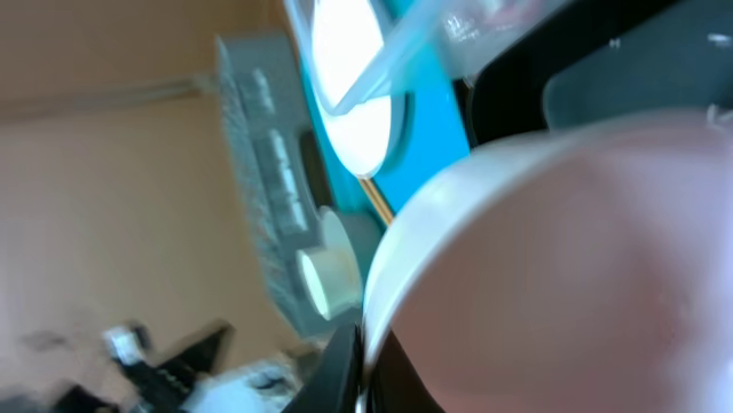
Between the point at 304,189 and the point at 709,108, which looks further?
the point at 304,189

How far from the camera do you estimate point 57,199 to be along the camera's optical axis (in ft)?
2.722

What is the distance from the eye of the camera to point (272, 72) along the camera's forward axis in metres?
0.568

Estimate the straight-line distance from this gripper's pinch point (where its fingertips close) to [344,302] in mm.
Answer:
328

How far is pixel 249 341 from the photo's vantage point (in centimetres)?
97.4

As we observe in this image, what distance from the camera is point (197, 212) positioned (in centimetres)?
94.0

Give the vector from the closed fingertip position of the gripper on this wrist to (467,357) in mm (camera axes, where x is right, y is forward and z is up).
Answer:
(36, 33, -18)

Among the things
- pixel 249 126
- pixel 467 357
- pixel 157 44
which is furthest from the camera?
pixel 157 44

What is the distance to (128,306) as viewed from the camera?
2.874 ft

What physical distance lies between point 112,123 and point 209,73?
258 mm

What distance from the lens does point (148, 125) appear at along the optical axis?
911 mm

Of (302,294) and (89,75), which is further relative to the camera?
(89,75)

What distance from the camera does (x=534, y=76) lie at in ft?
0.594

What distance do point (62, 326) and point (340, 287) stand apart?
799 millimetres

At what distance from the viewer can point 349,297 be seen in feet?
1.356

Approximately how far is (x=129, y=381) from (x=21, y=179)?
0.655 metres

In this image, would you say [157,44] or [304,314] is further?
[157,44]

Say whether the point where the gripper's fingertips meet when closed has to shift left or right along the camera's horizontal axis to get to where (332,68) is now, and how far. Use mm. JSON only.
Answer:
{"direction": "left", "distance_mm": 34}

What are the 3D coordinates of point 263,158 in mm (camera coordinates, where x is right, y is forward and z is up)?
(-149, 557, 69)

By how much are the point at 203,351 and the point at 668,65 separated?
51.1 cm

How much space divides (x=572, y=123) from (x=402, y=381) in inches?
6.73

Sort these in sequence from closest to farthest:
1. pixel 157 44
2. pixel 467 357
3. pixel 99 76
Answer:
pixel 467 357, pixel 157 44, pixel 99 76

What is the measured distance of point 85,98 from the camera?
0.862 metres

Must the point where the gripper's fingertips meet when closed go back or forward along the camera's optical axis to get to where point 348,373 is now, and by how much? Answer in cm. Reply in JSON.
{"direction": "back", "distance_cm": 2.8}

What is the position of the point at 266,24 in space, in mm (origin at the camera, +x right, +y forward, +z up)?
(-171, 652, 317)

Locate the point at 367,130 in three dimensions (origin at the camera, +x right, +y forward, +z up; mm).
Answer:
(4, 381, 76)

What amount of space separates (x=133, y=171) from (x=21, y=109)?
251mm
